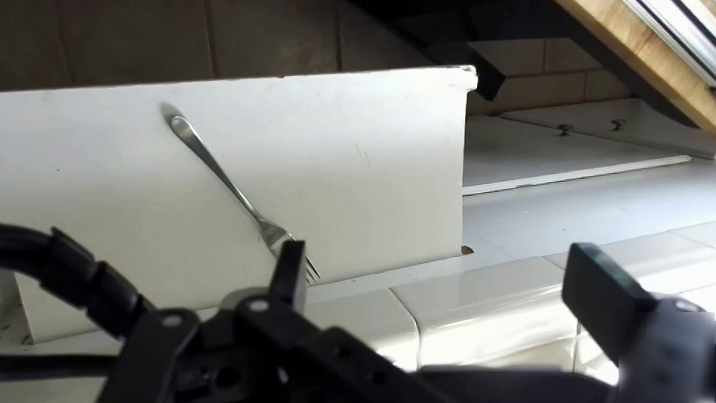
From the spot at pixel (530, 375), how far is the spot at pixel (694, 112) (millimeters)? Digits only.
755
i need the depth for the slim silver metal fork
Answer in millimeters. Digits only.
391
